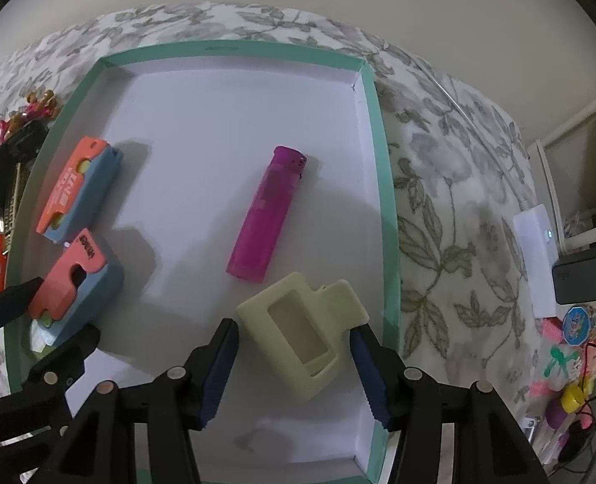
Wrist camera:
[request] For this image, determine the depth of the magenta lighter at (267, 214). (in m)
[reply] 0.131 metres.
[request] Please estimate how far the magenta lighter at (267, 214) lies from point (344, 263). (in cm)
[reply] 5.1 centimetres.
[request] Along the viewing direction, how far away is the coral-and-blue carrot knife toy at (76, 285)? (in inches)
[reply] 3.7 inches.
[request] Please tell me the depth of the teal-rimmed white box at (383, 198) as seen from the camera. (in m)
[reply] 0.136 metres.
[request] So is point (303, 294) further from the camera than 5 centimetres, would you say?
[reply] Yes.
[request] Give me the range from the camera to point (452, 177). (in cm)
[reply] 18.2 centimetres.
